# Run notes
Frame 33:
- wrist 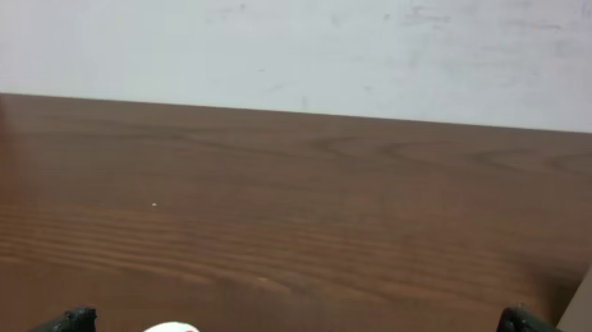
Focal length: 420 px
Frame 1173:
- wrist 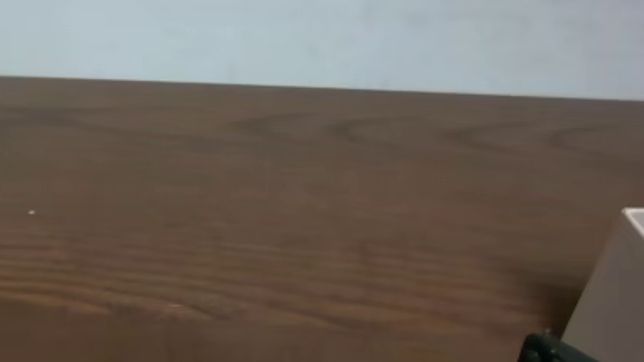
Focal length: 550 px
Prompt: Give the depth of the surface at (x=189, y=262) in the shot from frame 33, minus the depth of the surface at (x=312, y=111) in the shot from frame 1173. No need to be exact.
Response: -22 centimetres

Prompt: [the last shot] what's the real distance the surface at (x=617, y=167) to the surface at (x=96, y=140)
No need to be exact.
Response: 47 centimetres

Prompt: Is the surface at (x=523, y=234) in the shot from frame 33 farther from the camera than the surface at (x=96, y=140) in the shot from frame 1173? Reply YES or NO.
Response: NO

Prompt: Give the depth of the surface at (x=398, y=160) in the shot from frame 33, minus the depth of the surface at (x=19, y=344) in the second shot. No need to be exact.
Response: 22 centimetres

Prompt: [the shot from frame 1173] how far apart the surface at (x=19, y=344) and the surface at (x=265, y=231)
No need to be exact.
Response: 17 centimetres

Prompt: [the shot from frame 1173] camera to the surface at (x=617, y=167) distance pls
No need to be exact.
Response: 52 centimetres

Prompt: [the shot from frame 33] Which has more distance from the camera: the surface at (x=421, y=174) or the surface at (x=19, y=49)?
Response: the surface at (x=19, y=49)

